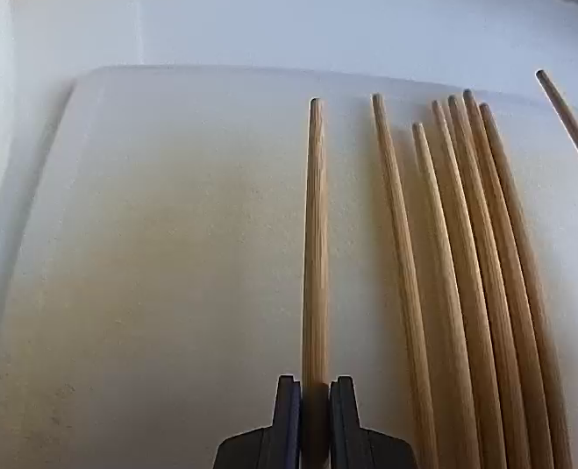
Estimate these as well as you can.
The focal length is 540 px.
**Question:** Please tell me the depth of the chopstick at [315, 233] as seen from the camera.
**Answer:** 15.2 centimeters.

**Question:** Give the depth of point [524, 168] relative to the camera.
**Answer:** 20.6 centimeters.

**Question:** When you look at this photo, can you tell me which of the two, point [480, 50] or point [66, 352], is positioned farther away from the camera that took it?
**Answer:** Point [480, 50].

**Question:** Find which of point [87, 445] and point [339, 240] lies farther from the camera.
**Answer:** Point [339, 240].

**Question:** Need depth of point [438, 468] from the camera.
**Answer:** 13.9 centimeters.

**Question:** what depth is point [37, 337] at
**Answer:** 15.3 centimeters.

